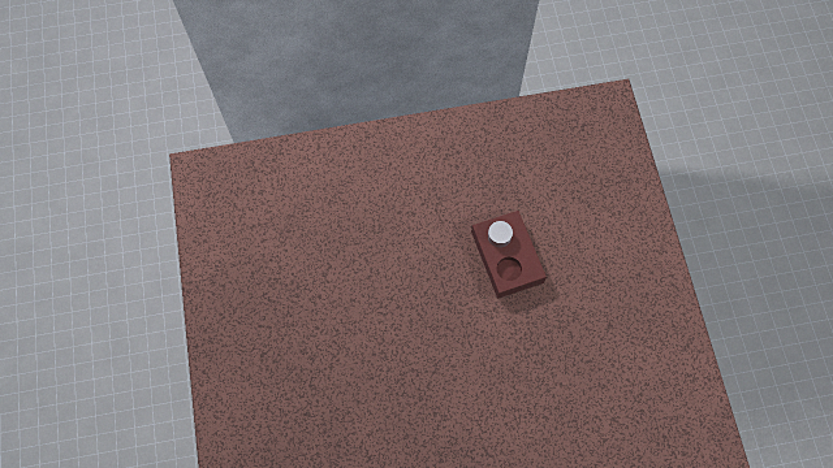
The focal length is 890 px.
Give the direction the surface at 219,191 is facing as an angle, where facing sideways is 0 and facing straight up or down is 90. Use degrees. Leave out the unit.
90
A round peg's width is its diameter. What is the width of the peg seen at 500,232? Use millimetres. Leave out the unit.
24
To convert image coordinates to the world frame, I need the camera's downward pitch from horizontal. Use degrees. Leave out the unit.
69
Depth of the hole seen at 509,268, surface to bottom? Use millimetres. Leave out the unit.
9
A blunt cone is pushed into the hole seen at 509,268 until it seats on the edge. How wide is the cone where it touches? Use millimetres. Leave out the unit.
26
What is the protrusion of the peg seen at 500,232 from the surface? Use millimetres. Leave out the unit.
12
